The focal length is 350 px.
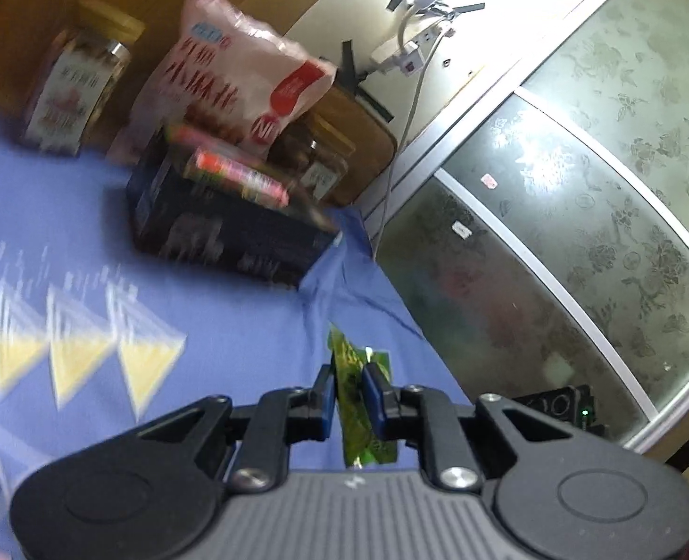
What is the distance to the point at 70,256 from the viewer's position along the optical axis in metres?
0.193

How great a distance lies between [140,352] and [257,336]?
0.379 ft

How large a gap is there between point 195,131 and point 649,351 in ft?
2.539

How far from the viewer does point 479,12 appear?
1.721 ft

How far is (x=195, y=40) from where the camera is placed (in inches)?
11.72

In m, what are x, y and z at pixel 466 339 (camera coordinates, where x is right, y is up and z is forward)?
(0.238, -0.116, 0.658)

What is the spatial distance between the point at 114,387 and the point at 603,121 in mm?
851

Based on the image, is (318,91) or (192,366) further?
(318,91)

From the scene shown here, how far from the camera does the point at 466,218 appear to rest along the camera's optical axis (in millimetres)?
677

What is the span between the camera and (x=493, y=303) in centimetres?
63.6

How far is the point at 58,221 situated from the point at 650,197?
85.5 centimetres

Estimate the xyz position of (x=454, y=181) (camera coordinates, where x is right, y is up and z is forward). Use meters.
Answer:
(0.229, 0.208, 0.697)

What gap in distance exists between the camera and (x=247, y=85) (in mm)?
362

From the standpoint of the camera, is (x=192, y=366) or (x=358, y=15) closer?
(x=192, y=366)

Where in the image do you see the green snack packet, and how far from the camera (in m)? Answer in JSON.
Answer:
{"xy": [353, 382], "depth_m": 0.147}

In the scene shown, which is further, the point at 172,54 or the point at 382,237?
the point at 382,237

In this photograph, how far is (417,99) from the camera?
64.6 cm

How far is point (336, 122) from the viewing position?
0.559 metres

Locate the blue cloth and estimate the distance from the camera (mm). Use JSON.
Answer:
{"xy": [233, 316], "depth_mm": 288}
